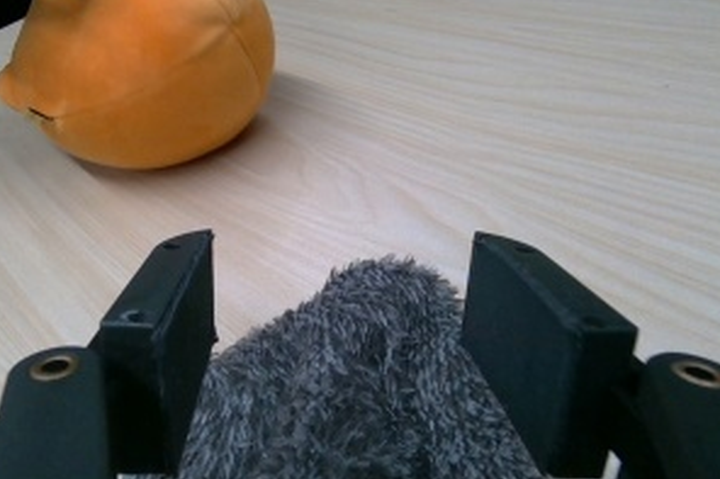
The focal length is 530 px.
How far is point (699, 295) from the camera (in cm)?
17.4
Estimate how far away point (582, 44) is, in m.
0.30
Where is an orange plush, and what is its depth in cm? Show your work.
Pixel: (137, 74)
Endpoints: (31, 3), (260, 106)
Size in the image = sqrt((260 - 31)^2 + (106 - 3)^2) = 251 px
True size ≈ 12.2 cm
Distance = focal length * true size / size in the image = 530 * 12.2 / 251 = 25.8 cm
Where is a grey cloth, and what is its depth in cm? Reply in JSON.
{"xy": [351, 431], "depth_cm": 12.1}
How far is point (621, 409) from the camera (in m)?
0.07
